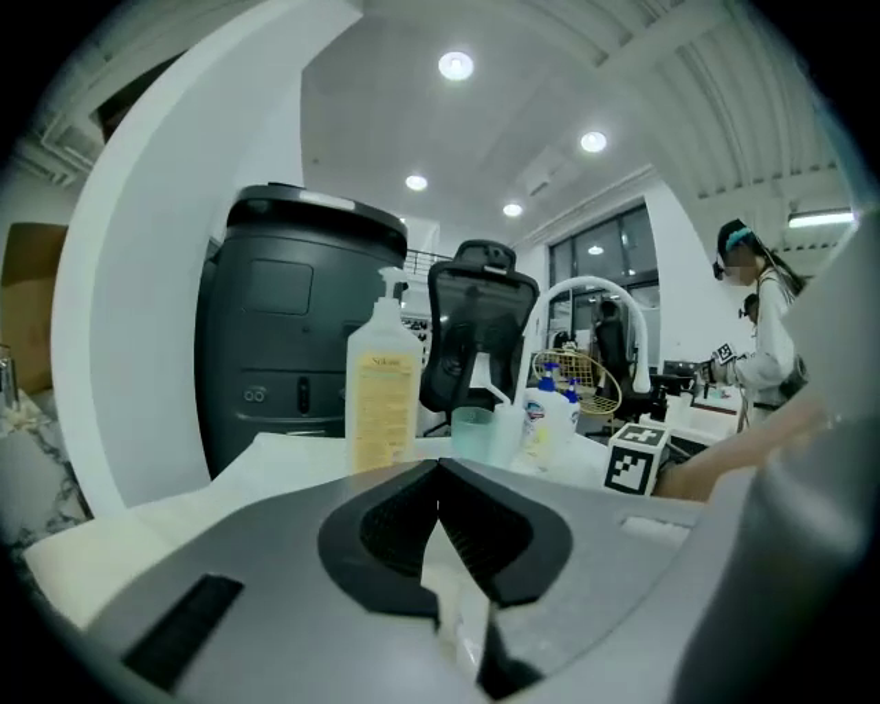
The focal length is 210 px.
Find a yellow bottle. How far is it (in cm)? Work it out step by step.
Location: (382, 380)
Opposite edges: (347, 368), (421, 371)
Size in pixels = sqrt((421 - 347)**2 + (371 - 368)**2) = 74 px
Real size ~ 9.2 cm
Distance = focal length * real size / size in pixels = 210 * 9.2 / 74 = 26.1 cm
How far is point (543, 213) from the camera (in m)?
4.71
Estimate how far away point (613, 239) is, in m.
3.80
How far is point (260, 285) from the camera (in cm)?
37.1
